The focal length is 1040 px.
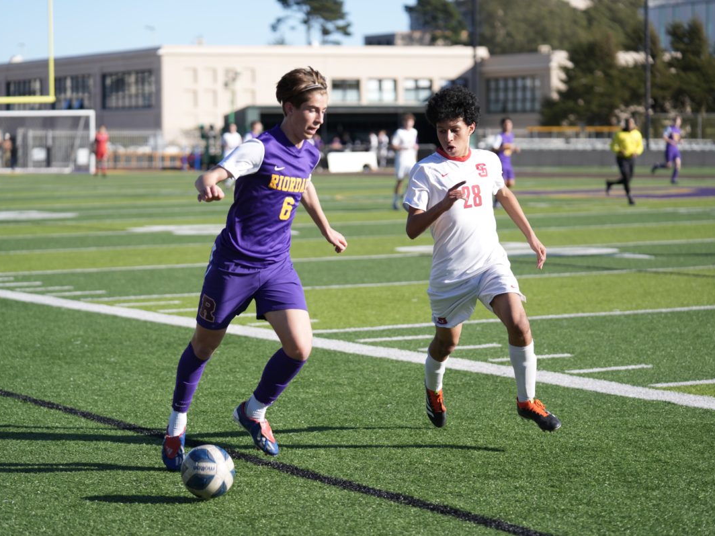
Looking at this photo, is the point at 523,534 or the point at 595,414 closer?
the point at 523,534

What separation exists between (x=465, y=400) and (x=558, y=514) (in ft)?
6.56

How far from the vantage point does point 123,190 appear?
3231cm

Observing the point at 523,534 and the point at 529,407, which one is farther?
the point at 529,407

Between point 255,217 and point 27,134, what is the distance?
168ft

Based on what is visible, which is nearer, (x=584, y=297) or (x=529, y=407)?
(x=529, y=407)

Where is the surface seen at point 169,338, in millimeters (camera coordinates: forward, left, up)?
(8047, 1460, -549)

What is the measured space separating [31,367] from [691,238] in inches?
461

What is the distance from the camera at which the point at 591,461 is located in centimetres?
481

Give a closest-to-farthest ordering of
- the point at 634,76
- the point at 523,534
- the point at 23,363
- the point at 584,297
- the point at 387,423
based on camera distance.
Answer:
the point at 523,534, the point at 387,423, the point at 23,363, the point at 584,297, the point at 634,76

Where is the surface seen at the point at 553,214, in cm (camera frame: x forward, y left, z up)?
(2079, -391, 107)

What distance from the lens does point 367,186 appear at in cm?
3441

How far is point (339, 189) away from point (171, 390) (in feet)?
86.6

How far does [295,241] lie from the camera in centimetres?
1610

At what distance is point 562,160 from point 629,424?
160 ft

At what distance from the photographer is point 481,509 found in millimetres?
4155

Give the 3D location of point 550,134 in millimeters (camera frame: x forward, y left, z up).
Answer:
(58838, -10883, 7579)

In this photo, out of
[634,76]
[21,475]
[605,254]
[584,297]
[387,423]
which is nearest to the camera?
[21,475]

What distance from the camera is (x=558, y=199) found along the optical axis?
25.4m

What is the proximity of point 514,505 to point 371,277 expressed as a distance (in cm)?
777

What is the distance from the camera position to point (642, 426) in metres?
5.42

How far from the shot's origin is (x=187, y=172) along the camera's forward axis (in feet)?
169

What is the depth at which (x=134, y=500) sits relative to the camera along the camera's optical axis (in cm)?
430
